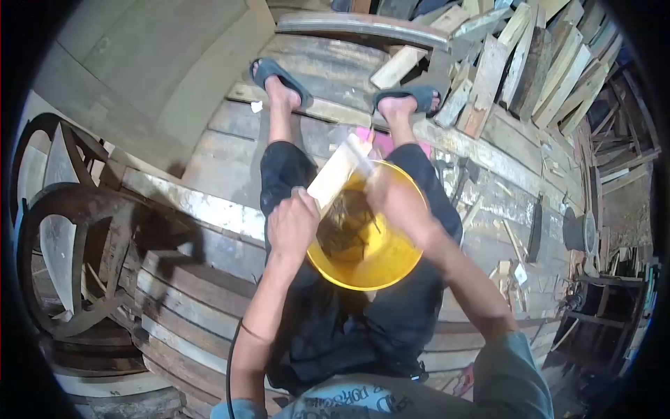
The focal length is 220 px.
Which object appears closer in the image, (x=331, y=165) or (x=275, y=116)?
(x=331, y=165)

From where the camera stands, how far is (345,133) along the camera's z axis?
697mm

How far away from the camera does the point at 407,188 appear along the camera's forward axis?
33.5cm

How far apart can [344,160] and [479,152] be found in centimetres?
71.0

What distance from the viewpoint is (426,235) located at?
11.89 inches

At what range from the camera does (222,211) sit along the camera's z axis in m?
0.62

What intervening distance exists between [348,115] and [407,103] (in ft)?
0.69

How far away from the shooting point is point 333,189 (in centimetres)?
37.6

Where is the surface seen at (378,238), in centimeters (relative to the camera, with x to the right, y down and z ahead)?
(11.8, 9.5, 65.7)

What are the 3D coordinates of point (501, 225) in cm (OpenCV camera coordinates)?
(69.1, 7.8, 72.6)

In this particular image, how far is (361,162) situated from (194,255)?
613 mm

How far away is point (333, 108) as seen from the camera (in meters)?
0.70

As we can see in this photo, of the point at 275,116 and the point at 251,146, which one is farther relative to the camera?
the point at 251,146

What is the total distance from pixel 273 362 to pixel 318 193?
0.35 metres

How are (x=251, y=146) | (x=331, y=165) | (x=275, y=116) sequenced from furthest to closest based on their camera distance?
(x=251, y=146)
(x=275, y=116)
(x=331, y=165)

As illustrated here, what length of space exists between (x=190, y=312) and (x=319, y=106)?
0.79 m

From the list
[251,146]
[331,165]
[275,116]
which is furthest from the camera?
[251,146]

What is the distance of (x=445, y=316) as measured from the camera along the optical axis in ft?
2.09

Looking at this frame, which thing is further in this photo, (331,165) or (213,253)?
(213,253)

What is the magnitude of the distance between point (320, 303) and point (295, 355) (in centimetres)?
12.5

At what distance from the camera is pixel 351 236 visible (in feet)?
2.12

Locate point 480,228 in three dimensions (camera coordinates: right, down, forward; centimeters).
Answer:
(55.4, 8.2, 71.4)

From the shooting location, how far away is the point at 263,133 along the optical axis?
0.68 metres
